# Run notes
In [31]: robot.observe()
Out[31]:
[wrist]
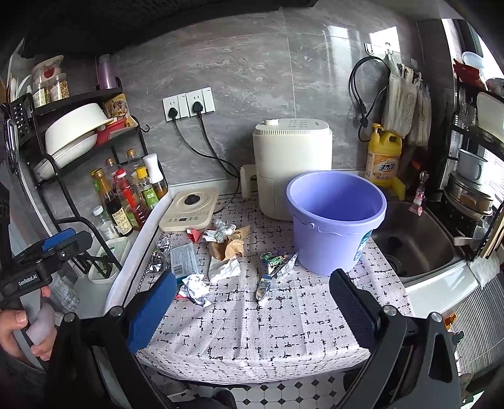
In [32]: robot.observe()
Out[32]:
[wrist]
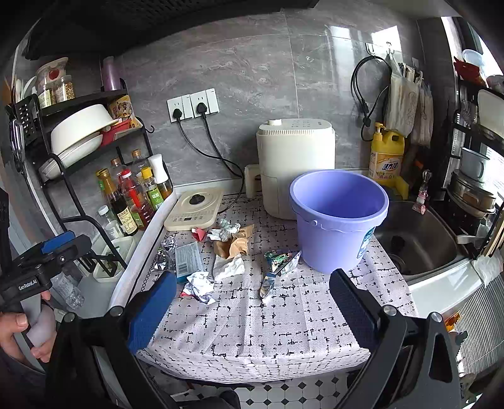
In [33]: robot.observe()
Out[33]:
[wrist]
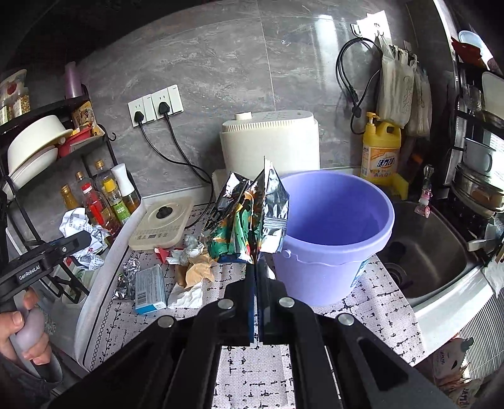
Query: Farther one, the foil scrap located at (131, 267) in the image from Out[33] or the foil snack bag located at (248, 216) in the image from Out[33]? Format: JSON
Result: {"value": "foil scrap"}
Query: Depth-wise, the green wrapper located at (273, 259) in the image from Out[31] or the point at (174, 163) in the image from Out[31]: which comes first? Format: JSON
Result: {"value": "green wrapper located at (273, 259) in the image from Out[31]"}
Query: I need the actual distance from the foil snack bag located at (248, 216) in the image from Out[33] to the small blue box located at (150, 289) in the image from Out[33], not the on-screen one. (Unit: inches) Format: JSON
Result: {"value_in": 13.1}
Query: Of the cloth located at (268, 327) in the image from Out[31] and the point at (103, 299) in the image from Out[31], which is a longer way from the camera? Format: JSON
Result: {"value": "point at (103, 299) in the image from Out[31]"}
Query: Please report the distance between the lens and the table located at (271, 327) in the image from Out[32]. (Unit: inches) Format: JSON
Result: {"value_in": 12.1}
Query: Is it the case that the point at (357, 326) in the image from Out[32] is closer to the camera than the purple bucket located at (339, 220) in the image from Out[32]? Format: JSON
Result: {"value": true}
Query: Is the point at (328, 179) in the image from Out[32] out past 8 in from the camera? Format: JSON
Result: {"value": true}
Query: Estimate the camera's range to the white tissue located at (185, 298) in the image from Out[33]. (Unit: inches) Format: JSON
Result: {"value_in": 12.6}
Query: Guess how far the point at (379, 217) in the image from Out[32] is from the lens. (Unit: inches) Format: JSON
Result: {"value_in": 10.4}
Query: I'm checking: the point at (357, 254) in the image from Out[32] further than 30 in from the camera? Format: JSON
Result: {"value": false}
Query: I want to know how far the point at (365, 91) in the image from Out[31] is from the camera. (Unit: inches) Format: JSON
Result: {"value_in": 19.1}
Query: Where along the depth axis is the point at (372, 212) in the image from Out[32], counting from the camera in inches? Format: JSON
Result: {"value_in": 13.9}
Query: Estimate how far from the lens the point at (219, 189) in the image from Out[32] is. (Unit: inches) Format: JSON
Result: {"value_in": 27.9}
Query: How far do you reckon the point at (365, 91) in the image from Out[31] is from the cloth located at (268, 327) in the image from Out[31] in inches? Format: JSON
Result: {"value_in": 29.7}
